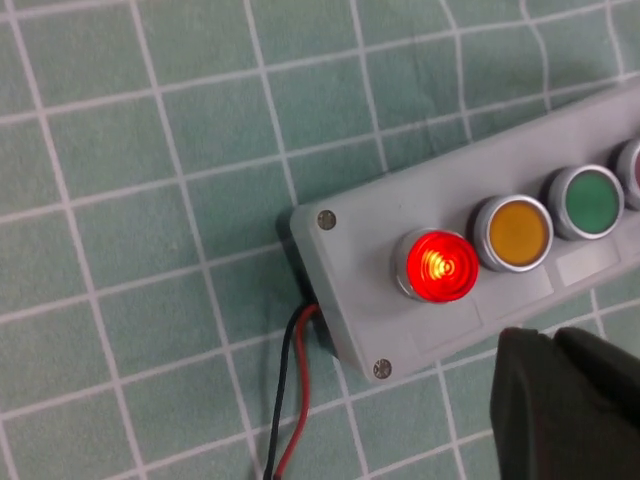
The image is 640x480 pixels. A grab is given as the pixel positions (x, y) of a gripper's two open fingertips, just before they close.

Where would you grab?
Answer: [[426, 332], [431, 199]]

